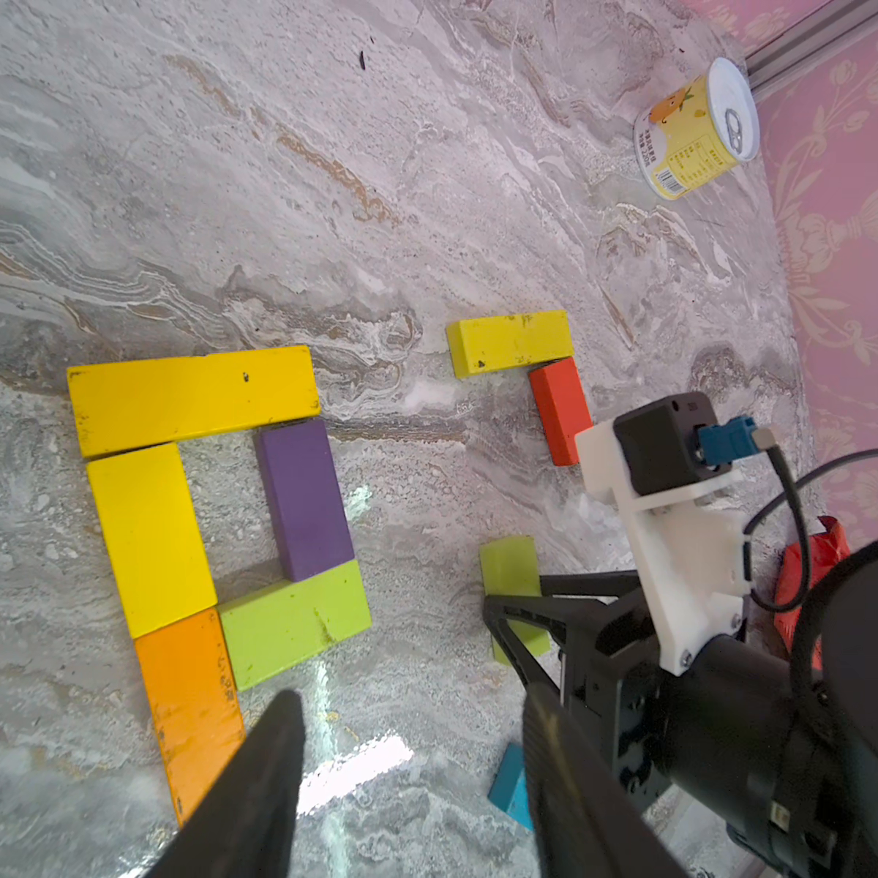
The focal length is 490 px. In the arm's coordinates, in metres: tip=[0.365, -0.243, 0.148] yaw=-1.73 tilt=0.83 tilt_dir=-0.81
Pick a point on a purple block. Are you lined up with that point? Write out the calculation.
Purple block: at (310, 532)
Going straight down, the gripper lands at: (247, 613)
Offset right in the image ~ 0.025 m
Offset up in the image ~ 0.029 m
Image right, in the arm's axes = (cos(yaw), sin(yaw)) = (cos(-1.73), sin(-1.73)) = (-0.159, -0.987)
Image up, in the arm's axes = (-sin(yaw), cos(yaw)) = (0.987, -0.159)
Move = offset right * image right + offset up * image up = 0.025 * (-0.159, -0.987) + 0.029 * (0.987, -0.159) = (0.025, -0.029) m
New position = tip + move = (0.365, -0.243) + (0.025, -0.029) = (0.390, -0.272) m
Length of the move = sqrt(0.025**2 + (-0.029)**2) = 0.038 m
Lined up (within 0.02 m)? 0.038 >= 0.02, so no
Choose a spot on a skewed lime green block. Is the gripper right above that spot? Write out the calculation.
Skewed lime green block: at (290, 620)
Going straight down, the gripper lands at: (247, 613)
Offset right in the image ~ 0.018 m
Offset up in the image ~ -0.004 m
Image right, in the arm's axes = (cos(yaw), sin(yaw)) = (cos(-1.73), sin(-1.73)) = (-0.159, -0.987)
Image up, in the arm's axes = (-sin(yaw), cos(yaw)) = (0.987, -0.159)
Move = offset right * image right + offset up * image up = 0.018 * (-0.159, -0.987) + (-0.004) * (0.987, -0.159) = (-0.007, -0.017) m
New position = tip + move = (0.365, -0.243) + (-0.007, -0.017) = (0.358, -0.260) m
Length of the move = sqrt((-0.007)**2 + (-0.017)**2) = 0.018 m
Lined up (within 0.02 m)? 0.018 < 0.02, so yes
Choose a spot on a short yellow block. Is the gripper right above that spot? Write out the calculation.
Short yellow block: at (519, 339)
Going straight down, the gripper lands at: (247, 613)
Offset right in the image ~ 0.150 m
Offset up in the image ~ 0.131 m
Image right, in the arm's axes = (cos(yaw), sin(yaw)) = (cos(-1.73), sin(-1.73)) = (-0.159, -0.987)
Image up, in the arm's axes = (-sin(yaw), cos(yaw)) = (0.987, -0.159)
Move = offset right * image right + offset up * image up = 0.150 * (-0.159, -0.987) + 0.131 * (0.987, -0.159) = (0.105, -0.169) m
New position = tip + move = (0.365, -0.243) + (0.105, -0.169) = (0.470, -0.412) m
Length of the move = sqrt(0.105**2 + (-0.169)**2) = 0.199 m
Lined up (within 0.02 m)? 0.199 >= 0.02, so no
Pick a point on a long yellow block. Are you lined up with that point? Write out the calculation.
Long yellow block: at (144, 404)
Going straight down, the gripper lands at: (247, 613)
Offset right in the image ~ -0.041 m
Offset up in the image ~ 0.073 m
Image right, in the arm's axes = (cos(yaw), sin(yaw)) = (cos(-1.73), sin(-1.73)) = (-0.159, -0.987)
Image up, in the arm's axes = (-sin(yaw), cos(yaw)) = (0.987, -0.159)
Move = offset right * image right + offset up * image up = -0.041 * (-0.159, -0.987) + 0.073 * (0.987, -0.159) = (0.079, 0.029) m
New position = tip + move = (0.365, -0.243) + (0.079, 0.029) = (0.444, -0.214) m
Length of the move = sqrt(0.079**2 + 0.029**2) = 0.084 m
Lined up (within 0.02 m)? 0.084 >= 0.02, so no
